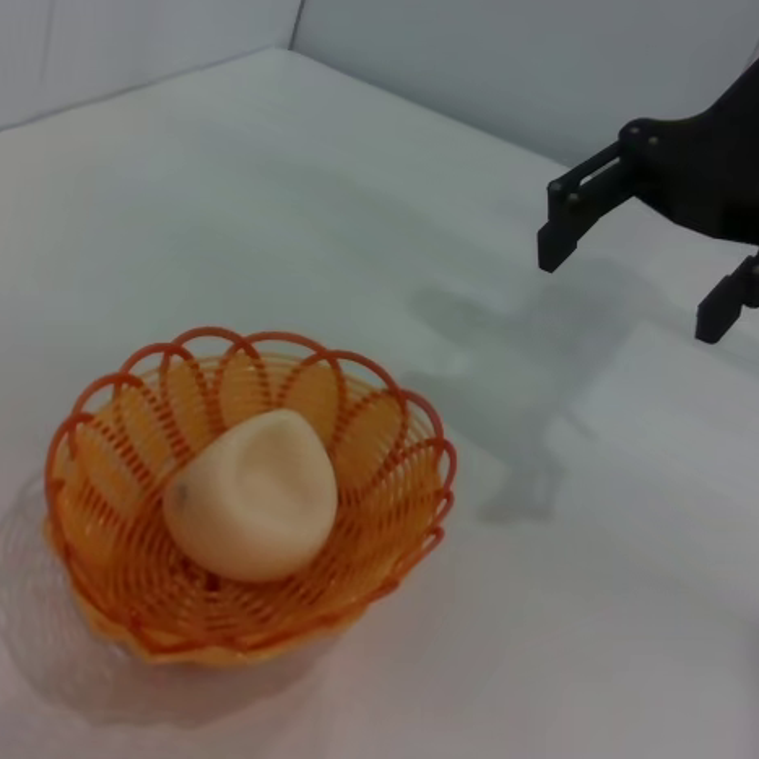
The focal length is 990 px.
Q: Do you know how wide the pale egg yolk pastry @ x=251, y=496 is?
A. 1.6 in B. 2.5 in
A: B. 2.5 in
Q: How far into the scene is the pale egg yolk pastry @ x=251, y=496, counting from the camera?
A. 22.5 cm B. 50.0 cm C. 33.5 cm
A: C. 33.5 cm
